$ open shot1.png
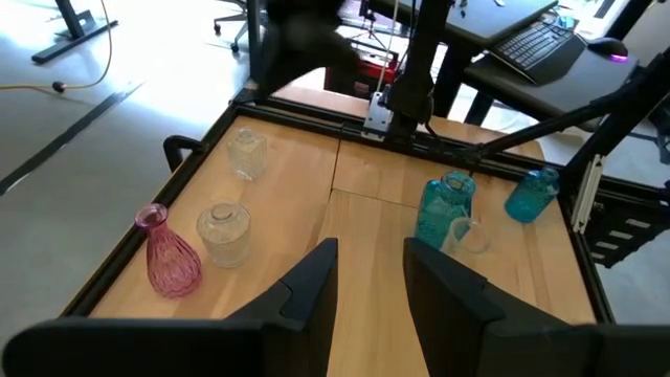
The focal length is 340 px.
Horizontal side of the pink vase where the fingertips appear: right
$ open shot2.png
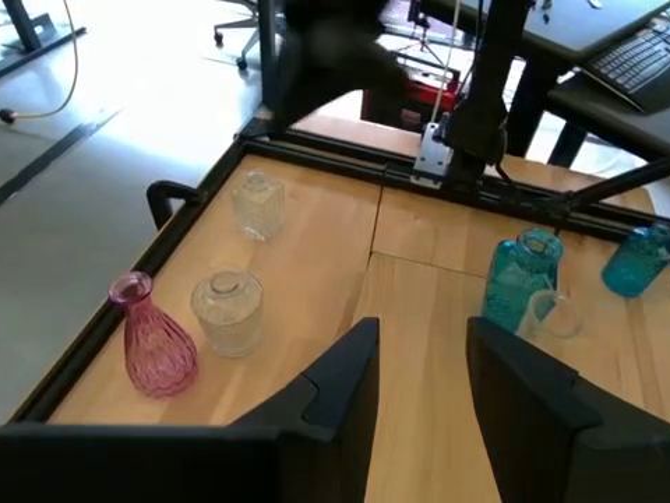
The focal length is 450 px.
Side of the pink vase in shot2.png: left.
